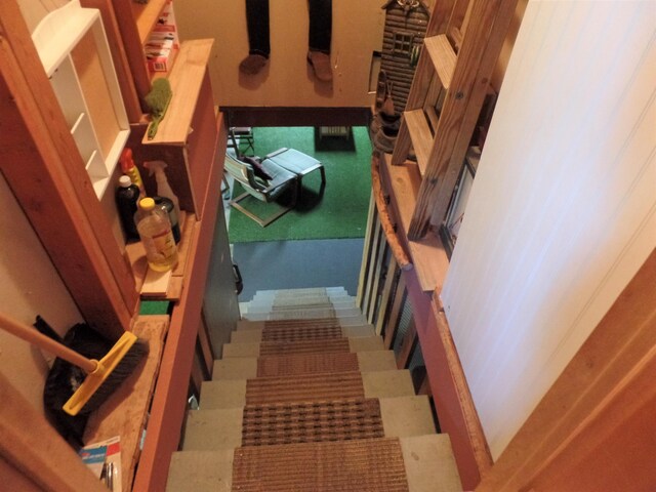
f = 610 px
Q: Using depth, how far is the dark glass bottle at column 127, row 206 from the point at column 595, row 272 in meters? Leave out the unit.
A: 1.40
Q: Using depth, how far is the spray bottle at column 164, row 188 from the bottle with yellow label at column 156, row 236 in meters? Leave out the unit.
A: 0.23
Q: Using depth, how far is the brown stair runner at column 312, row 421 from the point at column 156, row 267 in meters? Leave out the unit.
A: 0.75
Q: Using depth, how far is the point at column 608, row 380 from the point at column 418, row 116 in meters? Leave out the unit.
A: 1.40
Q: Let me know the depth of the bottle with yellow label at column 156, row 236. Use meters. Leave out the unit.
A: 1.87
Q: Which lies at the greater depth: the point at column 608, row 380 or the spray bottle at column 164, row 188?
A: spray bottle at column 164, row 188
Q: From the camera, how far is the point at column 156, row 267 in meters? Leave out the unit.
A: 1.93
